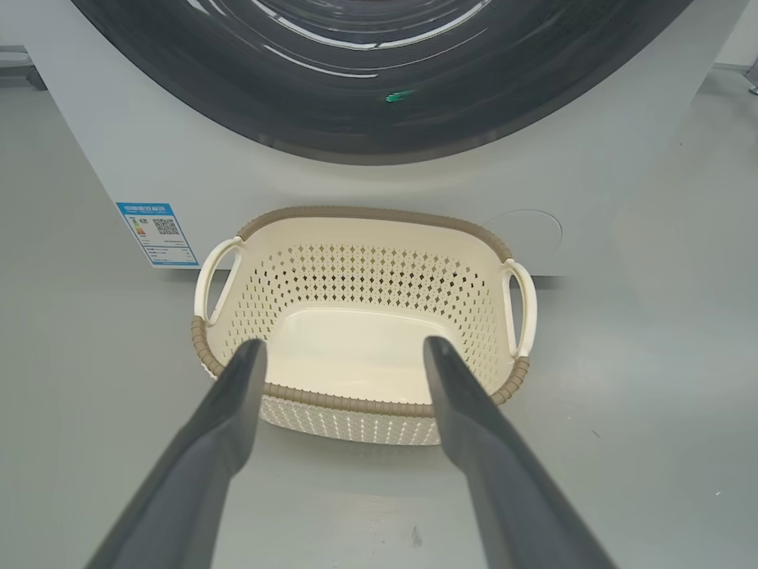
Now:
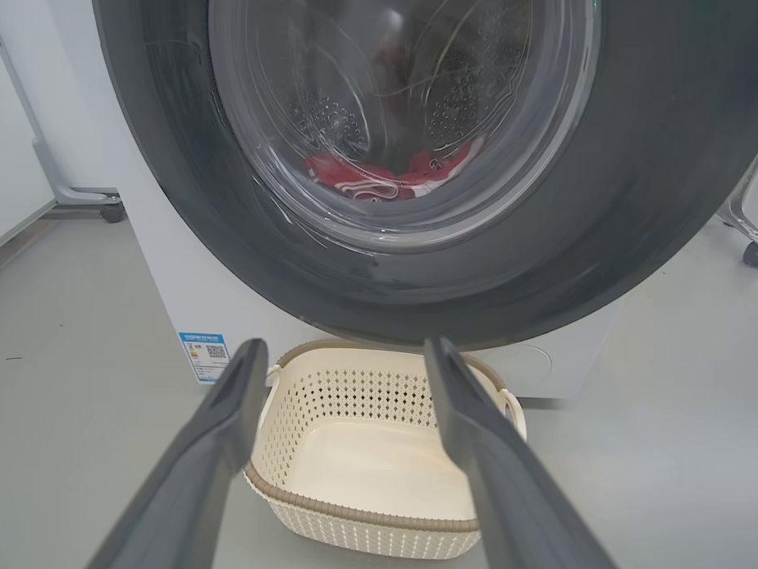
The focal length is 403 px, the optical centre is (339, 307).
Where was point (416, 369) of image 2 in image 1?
[406, 242]
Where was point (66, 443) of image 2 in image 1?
[7, 339]
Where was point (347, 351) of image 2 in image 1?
[325, 220]
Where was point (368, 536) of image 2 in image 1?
[350, 424]
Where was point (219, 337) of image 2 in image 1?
[167, 208]
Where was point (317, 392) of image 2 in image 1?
[290, 272]
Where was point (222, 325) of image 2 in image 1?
[169, 193]
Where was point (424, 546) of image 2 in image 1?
[412, 433]
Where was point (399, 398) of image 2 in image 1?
[385, 277]
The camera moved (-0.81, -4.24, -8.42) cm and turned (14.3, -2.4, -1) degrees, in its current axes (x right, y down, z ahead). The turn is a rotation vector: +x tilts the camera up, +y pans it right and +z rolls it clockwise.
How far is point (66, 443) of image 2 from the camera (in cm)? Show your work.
Match in image 1: (7, 339)
Lens distortion: too large to triangulate
Depth by eye ≈ 60.0 cm
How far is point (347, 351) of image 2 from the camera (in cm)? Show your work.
Match in image 1: (325, 220)
Lens distortion: small
Without the rotation = (325, 220) rotated by (-14.3, 2.4, 1) degrees = (343, 322)
Shift in y = 322 - 351 = -29 px
Pixels from centre = 322 - 307 = 15 px
Depth = (focal length * move down - pixels from centre * move ahead) / shift = (403 * (-4.24) - 15 * (-8.42)) / (-29) = (-1708.72 - (-126.3)) / (-29) = -1582.42 / (-29) = 54.6 cm
